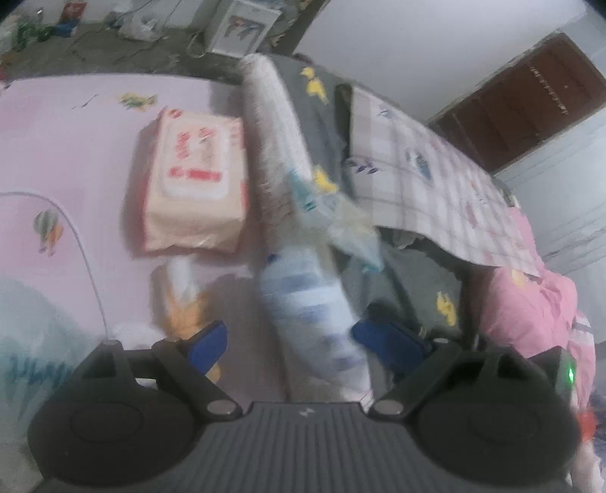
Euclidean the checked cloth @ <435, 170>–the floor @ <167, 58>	125.9 cm.
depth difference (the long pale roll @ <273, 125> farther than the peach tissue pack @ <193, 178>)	4.8 cm.
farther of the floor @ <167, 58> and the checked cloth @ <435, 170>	The floor.
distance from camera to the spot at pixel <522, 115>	160.9 cm.
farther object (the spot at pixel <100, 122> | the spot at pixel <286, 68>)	The spot at pixel <286, 68>.
